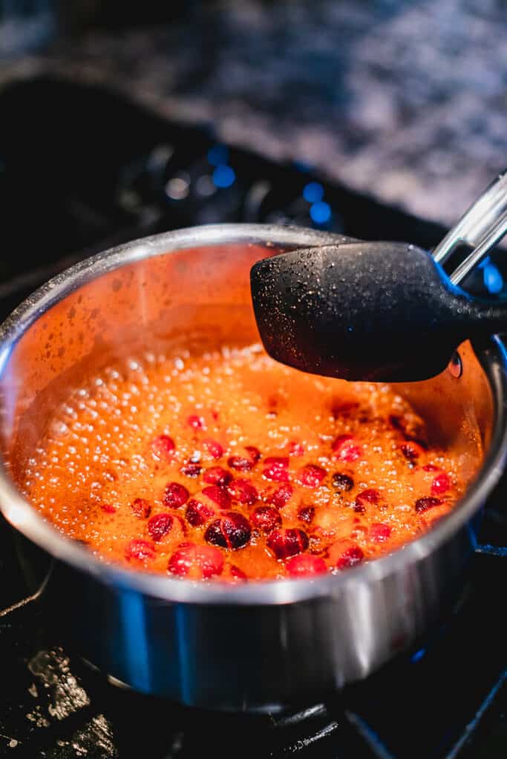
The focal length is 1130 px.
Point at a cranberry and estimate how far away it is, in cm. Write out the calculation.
Position in the image: (196, 562)
Edge pixels: (168, 562), (223, 562)
Apparent span = 223 - 168 = 55 px
Physical span ~ 1.8 cm
Depth = focal length * physical span / apparent span = 1130 * 1.8 / 55 = 37.0 cm
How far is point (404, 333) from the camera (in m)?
0.378
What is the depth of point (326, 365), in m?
0.402
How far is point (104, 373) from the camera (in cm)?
47.0
